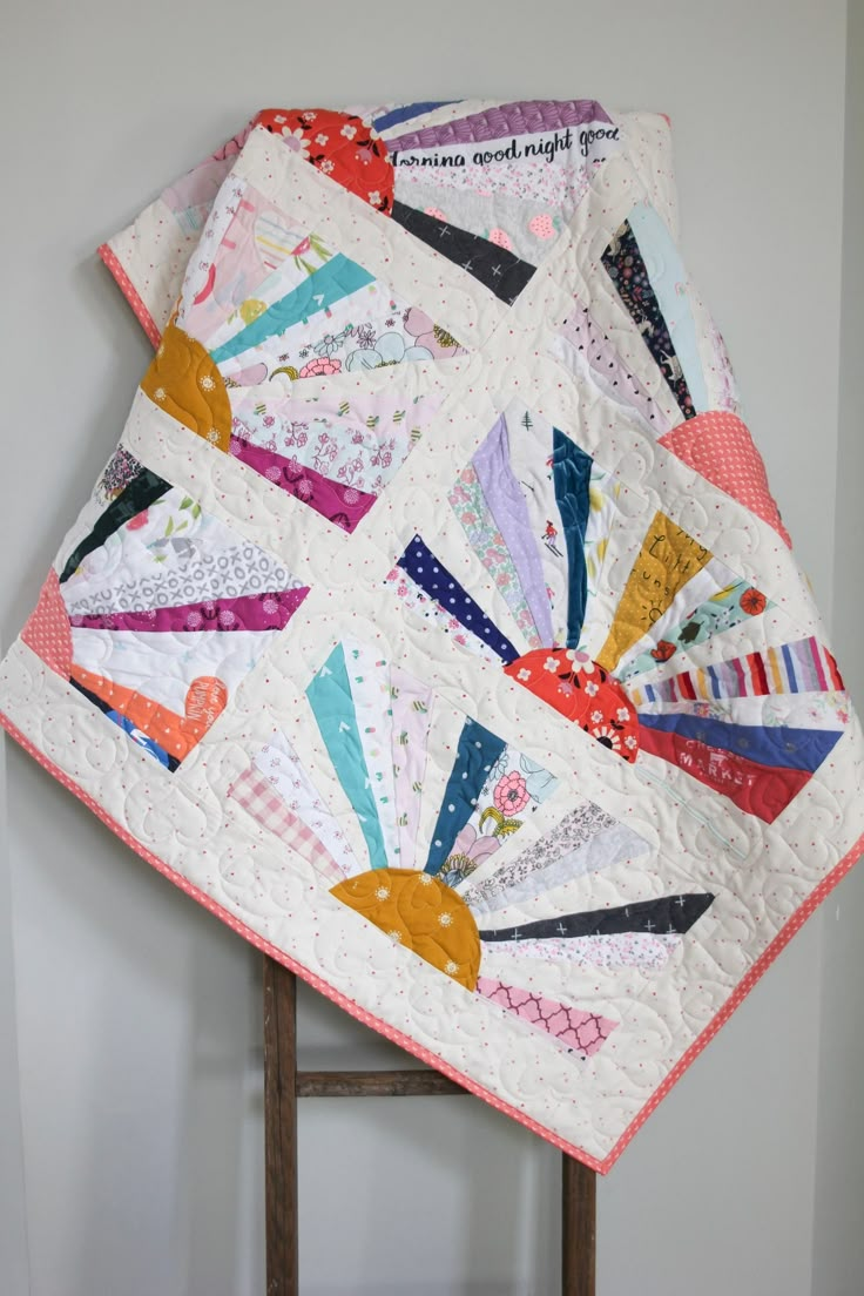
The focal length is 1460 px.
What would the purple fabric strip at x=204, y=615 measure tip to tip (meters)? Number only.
0.21
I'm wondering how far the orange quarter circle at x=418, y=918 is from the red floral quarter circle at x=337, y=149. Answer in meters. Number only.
0.70
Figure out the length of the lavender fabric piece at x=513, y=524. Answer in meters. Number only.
0.21
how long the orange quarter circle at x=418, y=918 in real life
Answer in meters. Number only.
0.14
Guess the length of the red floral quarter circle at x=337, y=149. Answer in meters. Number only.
0.14
